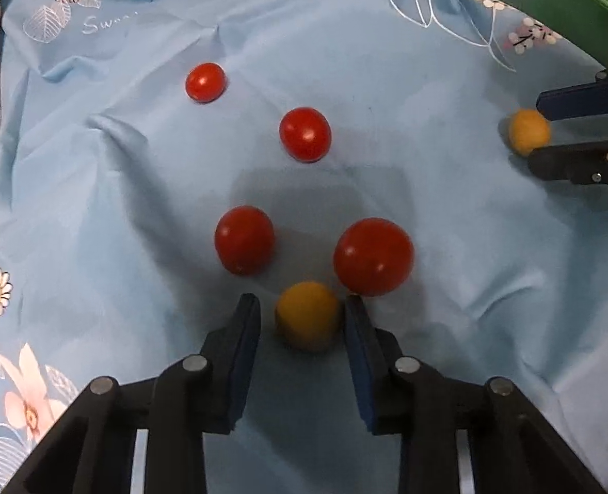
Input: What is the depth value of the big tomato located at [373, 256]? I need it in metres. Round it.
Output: 0.11m, roughly.
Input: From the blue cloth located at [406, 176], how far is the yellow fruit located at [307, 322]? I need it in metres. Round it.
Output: roughly 0.09m
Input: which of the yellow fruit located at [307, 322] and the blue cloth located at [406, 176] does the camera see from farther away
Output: Farther: the blue cloth
